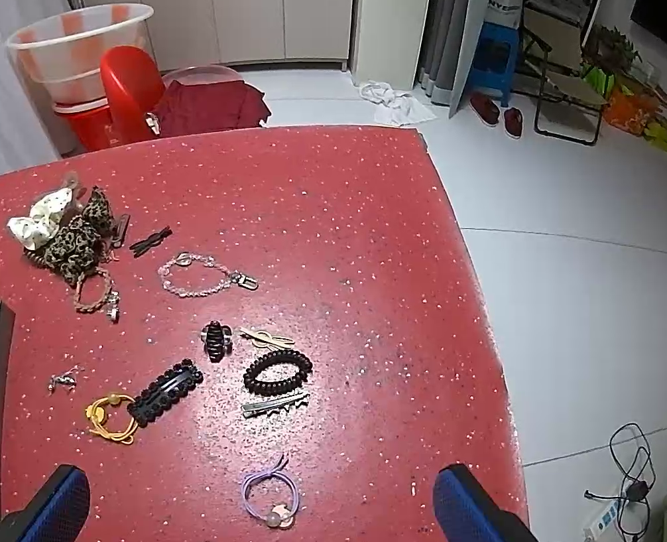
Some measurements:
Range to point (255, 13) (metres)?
1.499 metres
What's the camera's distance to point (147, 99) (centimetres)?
93.9 centimetres
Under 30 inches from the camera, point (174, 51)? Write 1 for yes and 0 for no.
0
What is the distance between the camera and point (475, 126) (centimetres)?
170.1 centimetres
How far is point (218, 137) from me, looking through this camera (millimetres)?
595 millimetres
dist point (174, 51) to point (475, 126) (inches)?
53.6 inches
